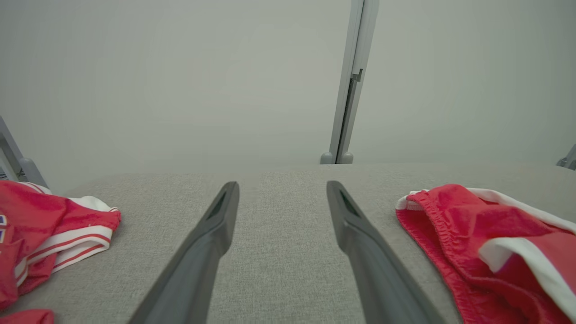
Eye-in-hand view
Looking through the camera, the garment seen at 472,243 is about 0.218 m away.
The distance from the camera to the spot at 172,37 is 0.535 m.
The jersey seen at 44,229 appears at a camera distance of 0.204 m.
